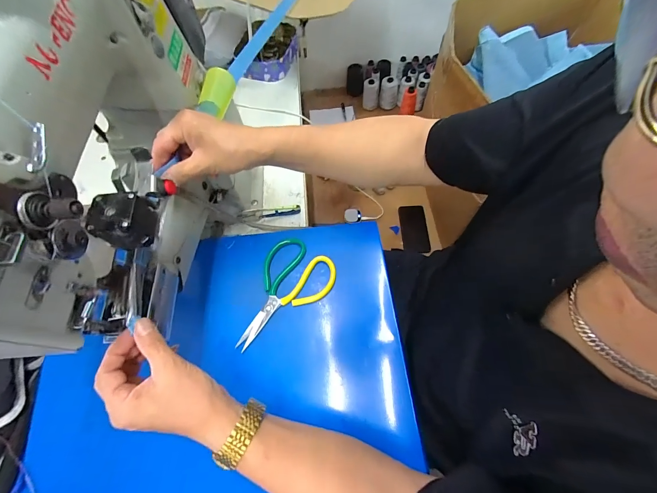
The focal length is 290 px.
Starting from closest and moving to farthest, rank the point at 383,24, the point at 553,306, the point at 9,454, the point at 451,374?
the point at 553,306 → the point at 451,374 → the point at 9,454 → the point at 383,24

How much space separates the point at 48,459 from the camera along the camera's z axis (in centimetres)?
42.1

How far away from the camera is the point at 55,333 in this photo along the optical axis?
211mm

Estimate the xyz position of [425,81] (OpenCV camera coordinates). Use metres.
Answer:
(0.374, -0.635, 1.124)

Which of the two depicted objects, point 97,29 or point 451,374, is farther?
point 451,374

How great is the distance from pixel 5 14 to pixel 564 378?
0.442 metres

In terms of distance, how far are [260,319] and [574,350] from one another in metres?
0.380

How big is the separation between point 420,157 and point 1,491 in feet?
2.344

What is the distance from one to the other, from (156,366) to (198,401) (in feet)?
0.170

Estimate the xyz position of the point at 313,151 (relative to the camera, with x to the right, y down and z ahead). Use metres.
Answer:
(-0.019, -0.119, 0.365)

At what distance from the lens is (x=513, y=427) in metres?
0.235

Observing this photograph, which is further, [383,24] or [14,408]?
[383,24]

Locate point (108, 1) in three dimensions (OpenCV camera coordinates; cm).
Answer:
(-19.9, -22.2, 26.5)

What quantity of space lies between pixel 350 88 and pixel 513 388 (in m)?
1.349

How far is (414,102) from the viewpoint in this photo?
1.162 meters

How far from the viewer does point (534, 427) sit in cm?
21.9

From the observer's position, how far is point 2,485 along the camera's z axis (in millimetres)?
393

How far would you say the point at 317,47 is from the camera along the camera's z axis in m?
0.993

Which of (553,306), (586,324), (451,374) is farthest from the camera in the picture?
(451,374)

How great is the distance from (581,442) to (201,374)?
0.301 m

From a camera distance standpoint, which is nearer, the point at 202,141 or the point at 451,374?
the point at 202,141

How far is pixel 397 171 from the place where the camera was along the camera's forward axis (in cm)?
40.0

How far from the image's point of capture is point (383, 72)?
4.090 feet
